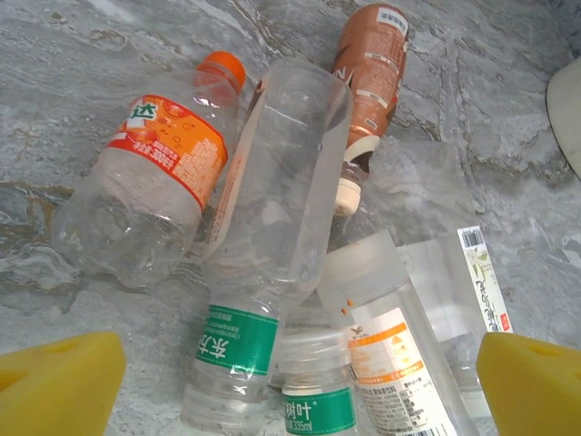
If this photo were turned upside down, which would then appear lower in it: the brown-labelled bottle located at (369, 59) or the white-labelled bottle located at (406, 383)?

The brown-labelled bottle

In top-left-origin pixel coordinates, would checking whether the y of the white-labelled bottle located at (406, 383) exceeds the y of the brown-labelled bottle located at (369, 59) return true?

Yes

